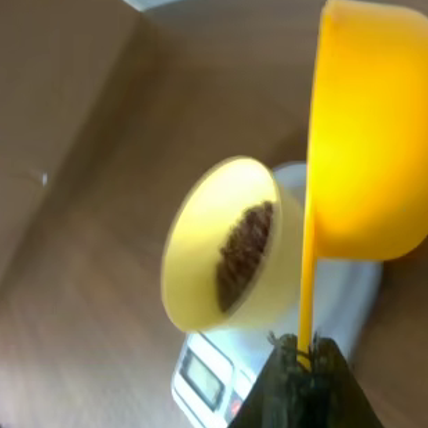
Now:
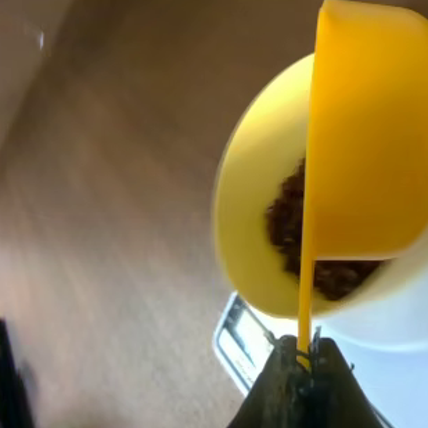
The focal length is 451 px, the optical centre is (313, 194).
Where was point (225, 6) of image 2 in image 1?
[185, 140]
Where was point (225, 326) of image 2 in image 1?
[180, 373]
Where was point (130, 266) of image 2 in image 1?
[113, 350]
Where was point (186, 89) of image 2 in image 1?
[157, 204]
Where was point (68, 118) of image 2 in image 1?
[65, 240]
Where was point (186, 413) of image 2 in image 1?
out of view
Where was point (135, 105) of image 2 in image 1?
[119, 222]
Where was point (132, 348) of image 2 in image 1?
[113, 418]
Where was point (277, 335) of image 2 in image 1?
[215, 369]
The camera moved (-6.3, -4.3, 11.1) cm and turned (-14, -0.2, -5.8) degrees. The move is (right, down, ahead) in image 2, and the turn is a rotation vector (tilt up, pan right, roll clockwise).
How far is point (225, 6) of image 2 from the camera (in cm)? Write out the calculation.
Same point in image 1: (185, 140)
Lens distortion: small
Corrected for the turn = (185, 140) rotated by (14, 0.2, 5.8) degrees = (191, 9)
Parallax in x = 191 − 225 = -34 px
Pixels from centre = 191 − 313 = -122 px
Depth = (focal length × move right − pixels from centre × move ahead) / parallax = (451 × (-6.3) − (-122) × 11.1) / (-34) = (-2841.3 − (-1354.2)) / (-34) = -1487.1 / (-34) = 43.7 cm
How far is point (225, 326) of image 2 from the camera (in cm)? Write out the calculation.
Same point in image 1: (180, 373)
Lens distortion: small
Corrected for the turn = (180, 373) rotated by (14, 0.2, 5.8) degrees = (179, 242)
Parallax in y = 242 − 326 = -84 px
Pixels from centre = 242 − 194 = 48 px
Depth = (focal length × move down − pixels from centre × move ahead) / parallax = (451 × (-4.3) − 48 × 11.1) / (-84) = (-1939.3 − 532.8) / (-84) = -2472.1 / (-84) = 29.4 cm
